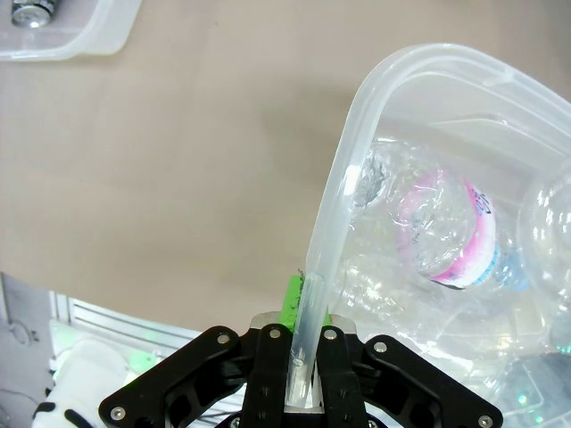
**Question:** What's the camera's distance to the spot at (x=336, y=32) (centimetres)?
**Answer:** 28.3

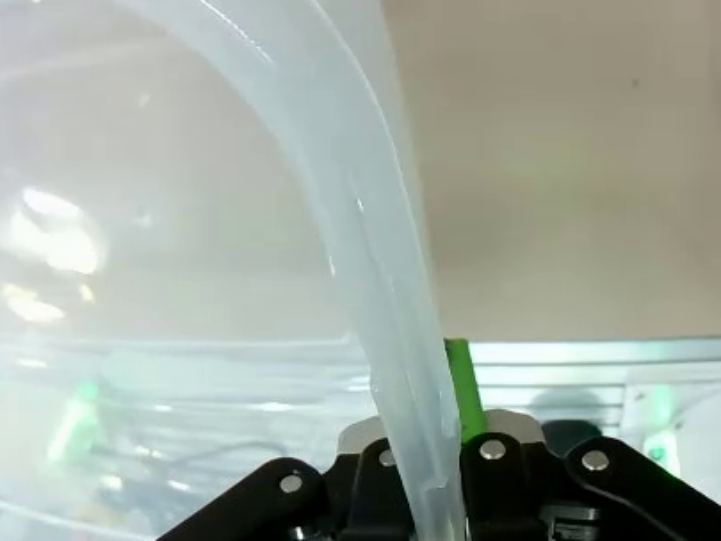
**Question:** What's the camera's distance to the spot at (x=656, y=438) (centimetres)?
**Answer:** 58.4

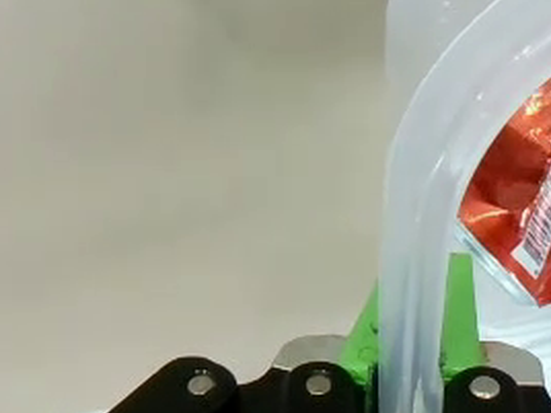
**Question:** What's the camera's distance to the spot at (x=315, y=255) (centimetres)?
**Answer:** 37.7

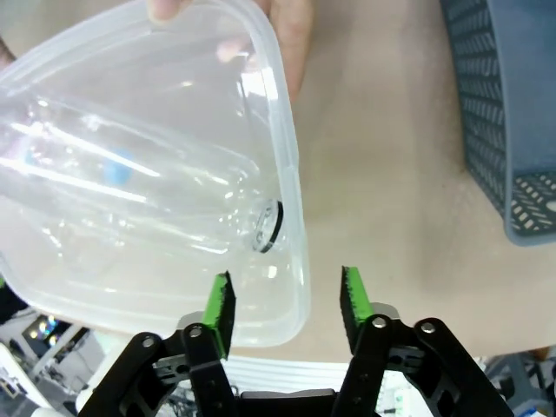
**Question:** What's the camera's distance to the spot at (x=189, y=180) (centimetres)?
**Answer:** 30.3

